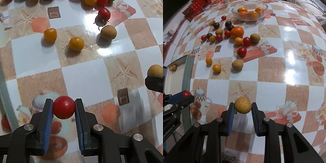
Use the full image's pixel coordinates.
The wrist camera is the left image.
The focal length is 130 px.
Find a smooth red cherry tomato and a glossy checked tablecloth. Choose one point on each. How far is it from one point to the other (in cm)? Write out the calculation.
Smooth red cherry tomato: at (63, 106), depth ≈ 10.8 cm
Glossy checked tablecloth: at (31, 51), depth ≈ 19.0 cm
Offset across the image ≈ 7.6 cm
Depth offset = 19.0 - 10.8 = 8.2 cm
Distance = √(offset across the image² + depth offset²) = √(7.6² + 8.2²) = 11.2 cm
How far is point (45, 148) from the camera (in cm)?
7.0
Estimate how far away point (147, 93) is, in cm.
18.8
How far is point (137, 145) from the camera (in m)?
0.057
